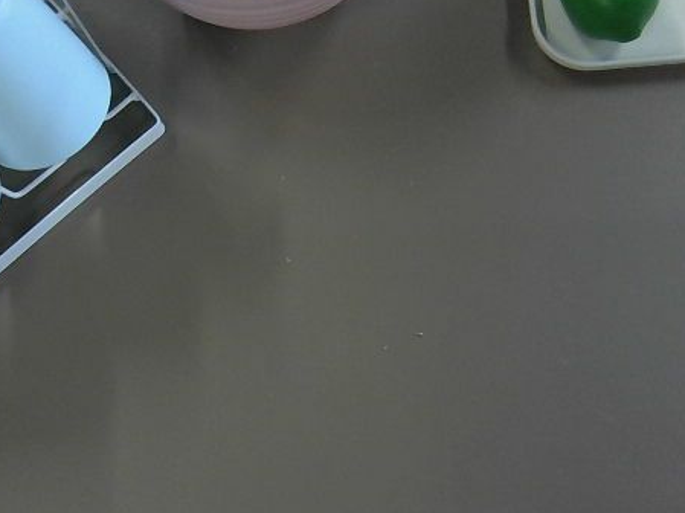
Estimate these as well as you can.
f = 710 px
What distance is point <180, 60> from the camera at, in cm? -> 45.7 cm
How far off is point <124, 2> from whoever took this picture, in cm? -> 46.6 cm
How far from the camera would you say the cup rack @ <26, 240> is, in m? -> 0.426 m
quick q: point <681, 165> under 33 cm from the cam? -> no
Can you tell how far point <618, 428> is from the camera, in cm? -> 40.7 cm
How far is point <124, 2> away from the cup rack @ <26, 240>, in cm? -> 17.0 cm
